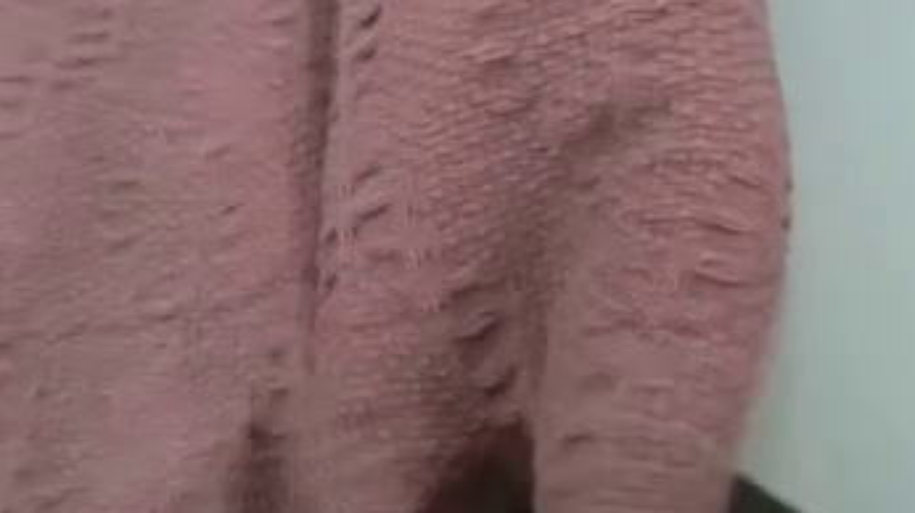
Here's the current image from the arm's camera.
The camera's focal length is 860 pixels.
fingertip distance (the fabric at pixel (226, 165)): 8.0 cm
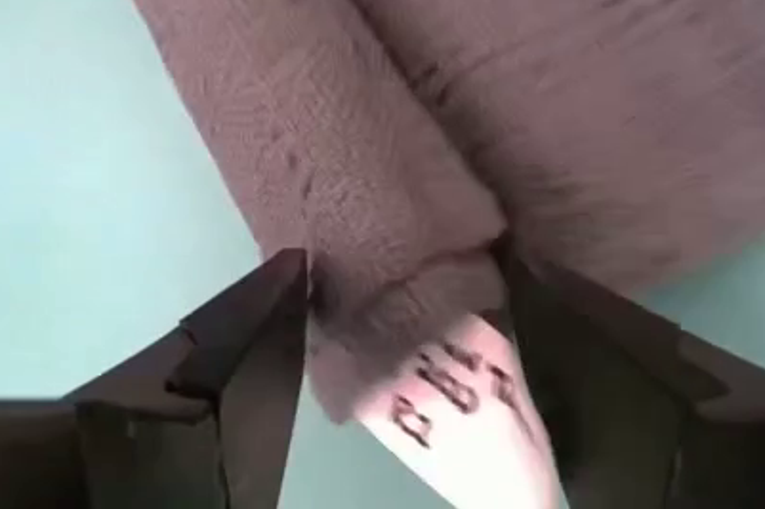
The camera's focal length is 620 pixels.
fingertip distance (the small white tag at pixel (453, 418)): 2.7 cm
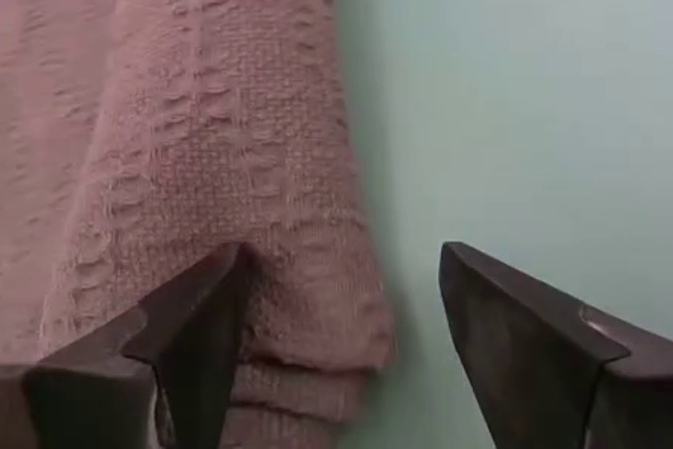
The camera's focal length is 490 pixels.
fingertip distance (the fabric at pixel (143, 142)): 5.6 cm
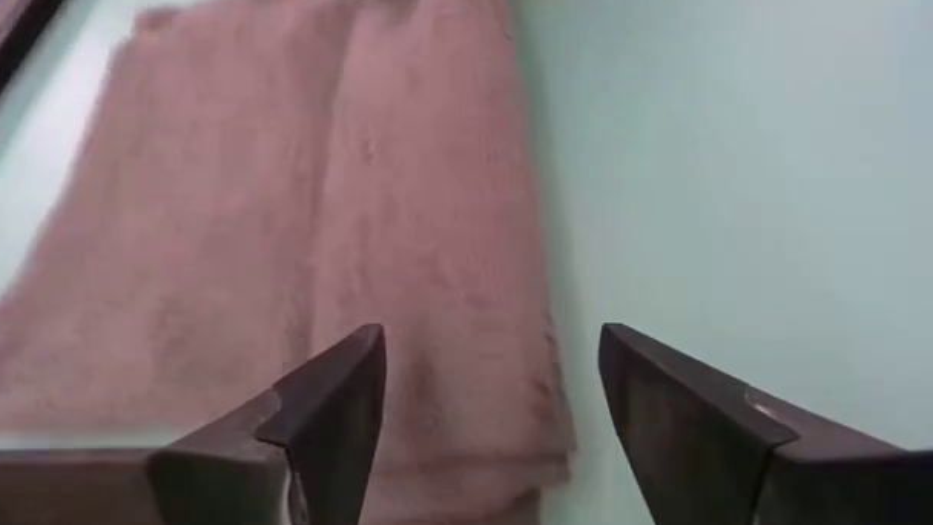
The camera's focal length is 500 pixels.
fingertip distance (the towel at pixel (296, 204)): 11.9 cm
